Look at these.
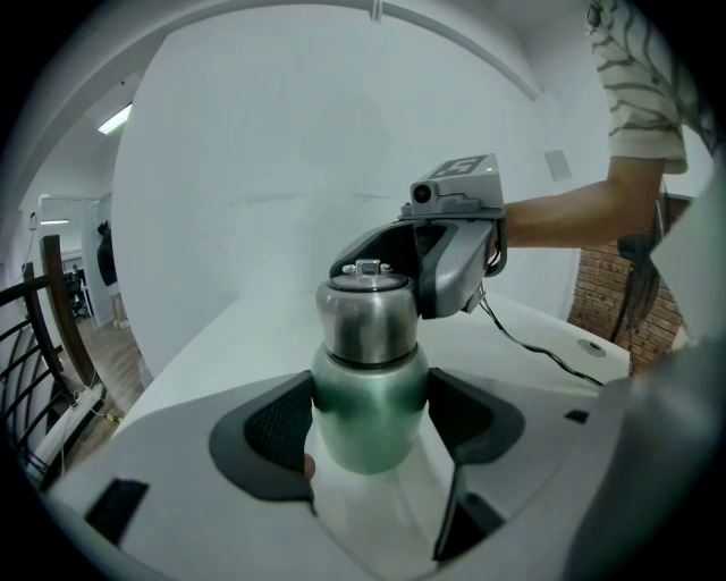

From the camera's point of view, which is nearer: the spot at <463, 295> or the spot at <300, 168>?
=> The spot at <463, 295>
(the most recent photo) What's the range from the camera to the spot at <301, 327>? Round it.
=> ~32cm
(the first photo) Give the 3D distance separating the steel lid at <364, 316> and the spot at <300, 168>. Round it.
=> ~52cm
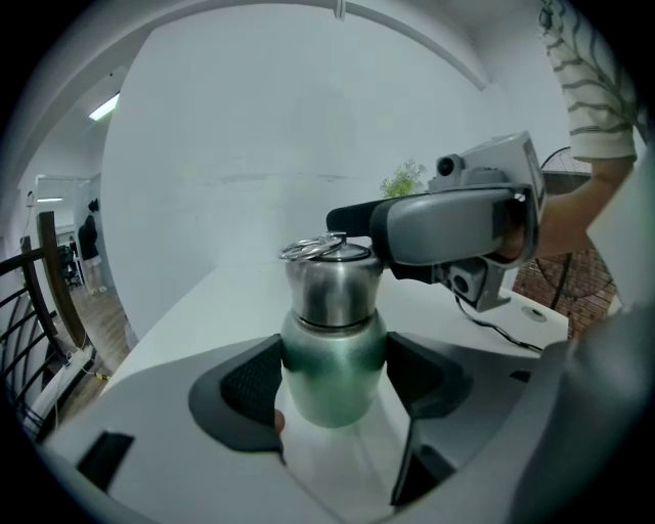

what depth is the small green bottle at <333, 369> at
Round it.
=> ~8cm
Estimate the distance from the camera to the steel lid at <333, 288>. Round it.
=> ~8cm
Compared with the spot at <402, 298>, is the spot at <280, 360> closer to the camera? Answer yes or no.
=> Yes
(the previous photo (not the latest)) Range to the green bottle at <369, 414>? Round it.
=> ~8cm
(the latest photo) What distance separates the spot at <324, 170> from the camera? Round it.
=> ~46cm
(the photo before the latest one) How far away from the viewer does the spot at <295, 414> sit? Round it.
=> ~8cm
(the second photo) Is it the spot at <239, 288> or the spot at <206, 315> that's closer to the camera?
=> The spot at <206, 315>
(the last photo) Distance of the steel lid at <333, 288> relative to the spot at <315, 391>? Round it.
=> ~8cm
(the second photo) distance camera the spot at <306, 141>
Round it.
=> ~42cm
